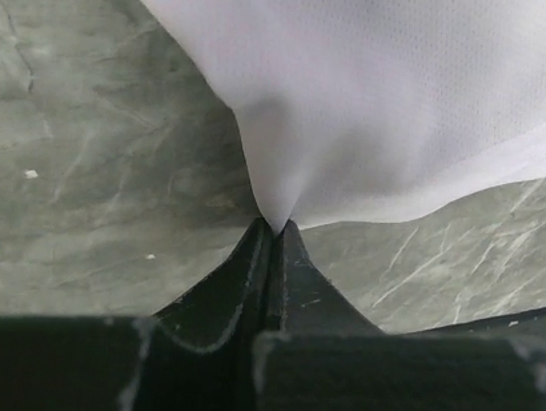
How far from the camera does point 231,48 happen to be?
107mm

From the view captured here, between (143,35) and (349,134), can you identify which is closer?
(143,35)

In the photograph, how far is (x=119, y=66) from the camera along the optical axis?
10.7 cm

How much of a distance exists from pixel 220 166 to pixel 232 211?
0.061 ft

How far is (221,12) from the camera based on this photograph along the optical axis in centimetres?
10.1

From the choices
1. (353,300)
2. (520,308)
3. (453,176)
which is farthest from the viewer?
(520,308)

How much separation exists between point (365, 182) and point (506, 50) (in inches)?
1.98

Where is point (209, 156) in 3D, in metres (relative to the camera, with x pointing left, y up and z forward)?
(0.016, 0.012, 0.132)

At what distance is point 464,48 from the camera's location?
119mm

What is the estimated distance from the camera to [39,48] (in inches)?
3.95

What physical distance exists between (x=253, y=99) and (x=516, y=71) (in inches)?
2.65

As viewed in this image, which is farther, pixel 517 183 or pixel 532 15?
pixel 517 183

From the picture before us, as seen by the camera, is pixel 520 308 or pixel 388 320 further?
pixel 520 308

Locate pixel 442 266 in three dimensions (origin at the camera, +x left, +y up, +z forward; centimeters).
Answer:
(-6.6, -2.3, 20.2)

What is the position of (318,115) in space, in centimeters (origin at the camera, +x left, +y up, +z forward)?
(-1.1, 2.2, 12.5)

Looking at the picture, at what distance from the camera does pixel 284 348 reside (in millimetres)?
34

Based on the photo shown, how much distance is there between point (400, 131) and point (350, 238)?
0.164 feet

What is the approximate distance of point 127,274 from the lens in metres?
0.160

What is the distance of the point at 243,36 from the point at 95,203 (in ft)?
0.194

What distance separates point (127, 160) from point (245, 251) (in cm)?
3.7

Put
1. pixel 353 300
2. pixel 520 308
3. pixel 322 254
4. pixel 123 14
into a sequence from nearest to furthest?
pixel 123 14 < pixel 322 254 < pixel 353 300 < pixel 520 308

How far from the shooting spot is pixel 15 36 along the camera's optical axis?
0.097 meters

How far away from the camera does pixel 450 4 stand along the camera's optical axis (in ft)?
0.362
